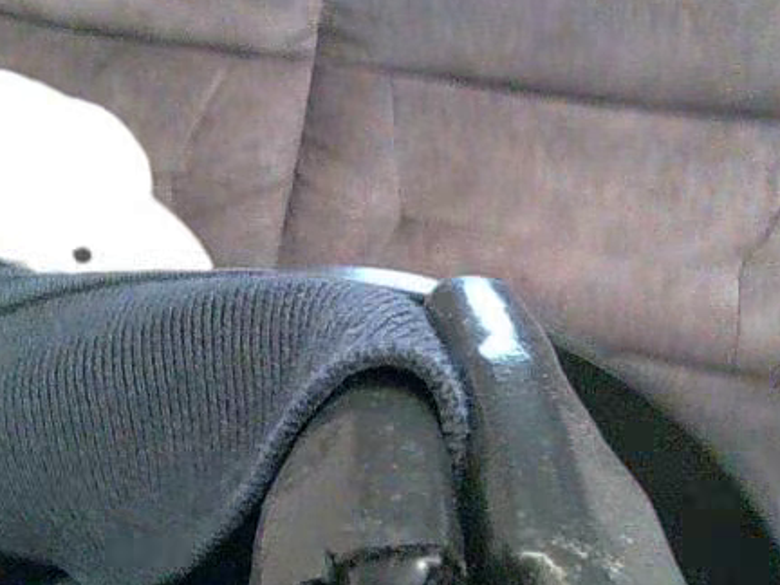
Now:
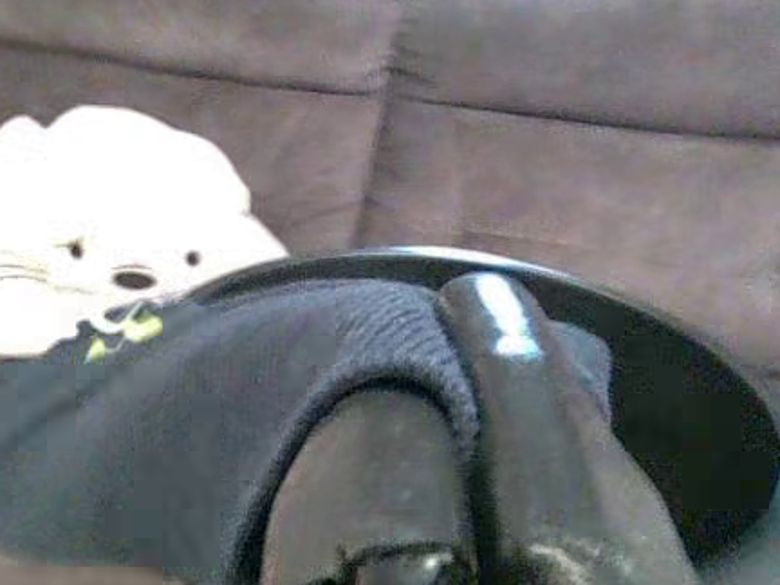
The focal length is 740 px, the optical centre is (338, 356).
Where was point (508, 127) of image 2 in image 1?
[452, 97]
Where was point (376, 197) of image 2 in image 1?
[306, 176]
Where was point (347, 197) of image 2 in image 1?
[273, 176]
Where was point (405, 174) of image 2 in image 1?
[339, 150]
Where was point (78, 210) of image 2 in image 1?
out of view
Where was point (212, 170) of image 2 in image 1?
[114, 145]
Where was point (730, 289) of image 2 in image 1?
[689, 280]
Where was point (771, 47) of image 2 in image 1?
[738, 12]
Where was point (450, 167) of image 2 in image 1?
[388, 141]
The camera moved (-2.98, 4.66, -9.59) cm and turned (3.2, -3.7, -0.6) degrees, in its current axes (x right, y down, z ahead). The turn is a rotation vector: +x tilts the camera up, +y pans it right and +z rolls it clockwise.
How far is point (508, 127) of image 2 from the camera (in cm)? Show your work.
In image 1: (452, 97)
Lens distortion: small
With the camera's turn undone = (452, 97) rotated by (-3.2, 3.7, 0.6) degrees = (501, 141)
Disparity in y = 141 − 127 = 14 px
Pixels from centre = 141 − 356 = -215 px
Depth = (focal length × move down − pixels from centre × move ahead) / disparity = (740 × 4.66 − (-215) × (-9.59)) / 14 = (3448.4 − 2061.85) / 14 = 1386.55 / 14 = 99.0 cm
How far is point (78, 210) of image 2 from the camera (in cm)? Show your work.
In image 1: out of view, so can't triangulate
Depth by eye ≈ 75.7 cm
